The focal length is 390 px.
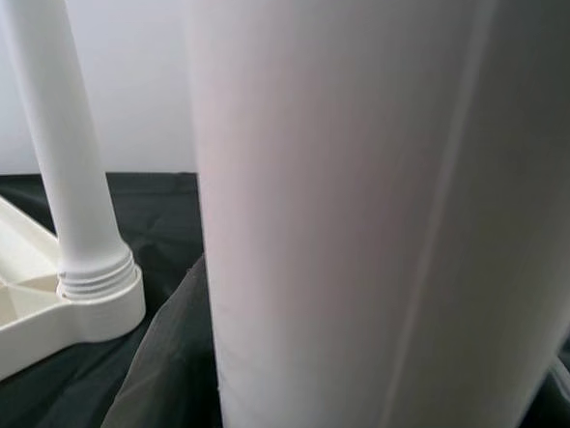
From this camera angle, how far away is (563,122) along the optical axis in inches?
1.55

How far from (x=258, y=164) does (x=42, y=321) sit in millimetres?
283

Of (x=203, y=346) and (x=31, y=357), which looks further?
(x=31, y=357)

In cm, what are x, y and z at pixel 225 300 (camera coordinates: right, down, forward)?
(-0.9, 1.3, 6.0)

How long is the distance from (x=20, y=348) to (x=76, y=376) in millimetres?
46

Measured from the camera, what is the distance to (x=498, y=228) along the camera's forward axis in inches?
1.73

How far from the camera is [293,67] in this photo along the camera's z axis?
42 millimetres

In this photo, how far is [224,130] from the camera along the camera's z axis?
50mm

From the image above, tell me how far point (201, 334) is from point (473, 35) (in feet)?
0.187

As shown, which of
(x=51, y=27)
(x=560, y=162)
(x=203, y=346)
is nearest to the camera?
(x=560, y=162)

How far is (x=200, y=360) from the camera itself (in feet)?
0.208

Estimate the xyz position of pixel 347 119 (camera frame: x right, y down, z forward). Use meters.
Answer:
(0.007, -0.010, 0.042)

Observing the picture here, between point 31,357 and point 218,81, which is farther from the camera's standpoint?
point 31,357

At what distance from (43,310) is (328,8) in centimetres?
29.9

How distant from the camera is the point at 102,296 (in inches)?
11.07

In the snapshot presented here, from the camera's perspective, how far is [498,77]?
1.48 inches

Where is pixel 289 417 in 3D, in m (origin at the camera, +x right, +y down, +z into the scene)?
(0.001, 0.031, 0.060)

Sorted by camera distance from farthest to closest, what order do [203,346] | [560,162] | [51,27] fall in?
1. [51,27]
2. [203,346]
3. [560,162]

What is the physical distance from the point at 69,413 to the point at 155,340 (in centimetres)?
20.4

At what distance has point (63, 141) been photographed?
25.8 centimetres

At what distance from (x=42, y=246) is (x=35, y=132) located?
13.4 cm

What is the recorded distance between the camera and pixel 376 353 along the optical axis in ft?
0.171
